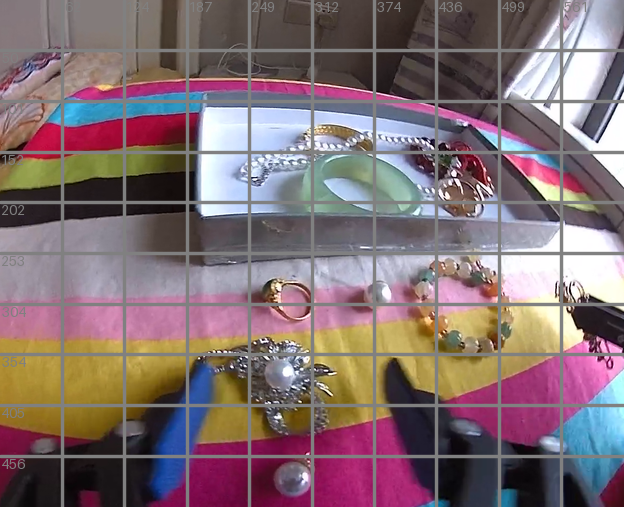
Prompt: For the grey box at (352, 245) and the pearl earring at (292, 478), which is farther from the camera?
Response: The grey box.

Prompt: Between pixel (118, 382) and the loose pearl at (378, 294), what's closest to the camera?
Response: Pixel (118, 382), I think.

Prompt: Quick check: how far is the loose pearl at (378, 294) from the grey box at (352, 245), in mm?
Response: That's roughly 32 millimetres.

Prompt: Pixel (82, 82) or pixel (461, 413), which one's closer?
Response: Going with pixel (461, 413).

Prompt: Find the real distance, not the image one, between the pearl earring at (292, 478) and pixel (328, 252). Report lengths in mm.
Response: ~111 millimetres

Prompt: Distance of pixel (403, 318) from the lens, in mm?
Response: Pixel (403, 318) sits about 156 millimetres away.

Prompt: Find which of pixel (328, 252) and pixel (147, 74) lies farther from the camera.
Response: Pixel (147, 74), it's more distant.

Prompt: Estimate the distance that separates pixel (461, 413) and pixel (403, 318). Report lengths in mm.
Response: Around 57 millimetres, point to point.

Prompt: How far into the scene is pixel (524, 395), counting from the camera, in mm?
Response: 136 millimetres.

